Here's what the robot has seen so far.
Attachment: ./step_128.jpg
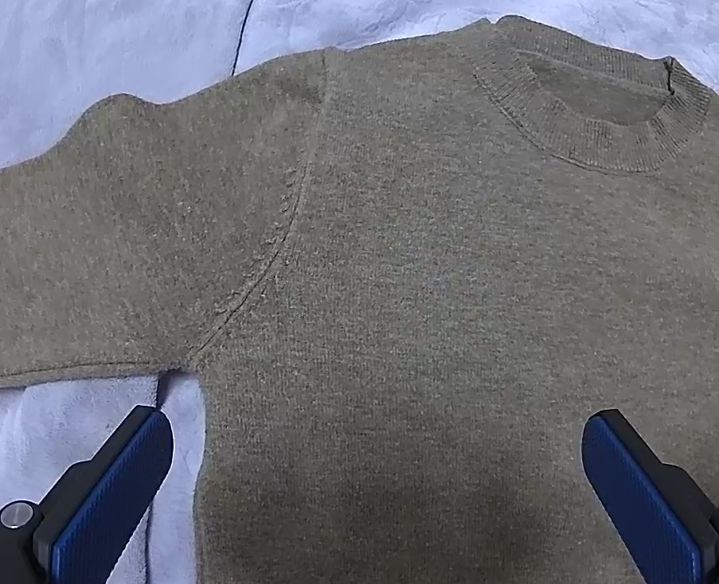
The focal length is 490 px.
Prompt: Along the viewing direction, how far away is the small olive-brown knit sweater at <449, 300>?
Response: Estimated at 20.3 centimeters.

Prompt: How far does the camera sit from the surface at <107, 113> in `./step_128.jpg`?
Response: Around 22.3 centimeters.

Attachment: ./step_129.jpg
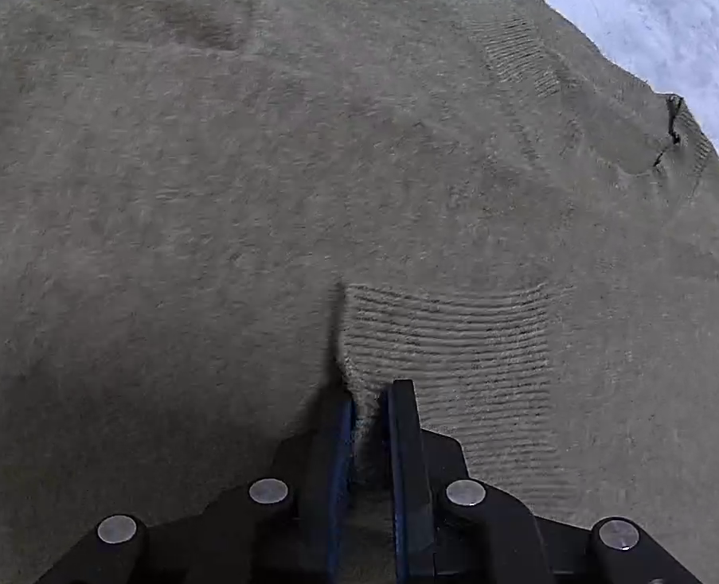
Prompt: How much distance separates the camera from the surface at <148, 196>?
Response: About 11.1 centimeters from the camera.

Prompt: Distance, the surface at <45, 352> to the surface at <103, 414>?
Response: roughly 1.9 centimeters

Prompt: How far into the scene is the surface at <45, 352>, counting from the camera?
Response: Its depth is about 9.5 centimeters.

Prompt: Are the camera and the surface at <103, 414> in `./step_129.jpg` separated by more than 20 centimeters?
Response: no

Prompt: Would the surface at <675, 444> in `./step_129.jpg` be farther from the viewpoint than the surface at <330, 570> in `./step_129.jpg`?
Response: yes

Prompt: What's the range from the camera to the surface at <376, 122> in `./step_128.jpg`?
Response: Depth: 21.5 centimeters.

